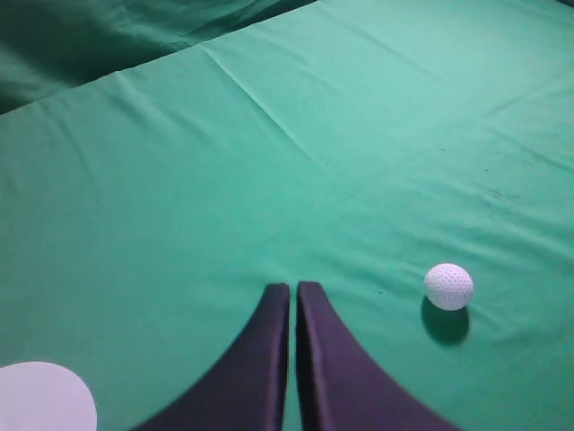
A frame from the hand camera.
how far apart the point at (305, 148) and the point at (137, 293)
Report lengths in inches.

9.6 inches

how far apart the point at (434, 91) and the point at (18, 294)
Report lengths in inches.

20.7 inches

how far apart the point at (354, 37) and the point at (220, 201)
Report lengths in inches.

14.2 inches

I'm trying to tell which is farther from the camera, the point at (305, 148) or the point at (137, 293).

the point at (305, 148)

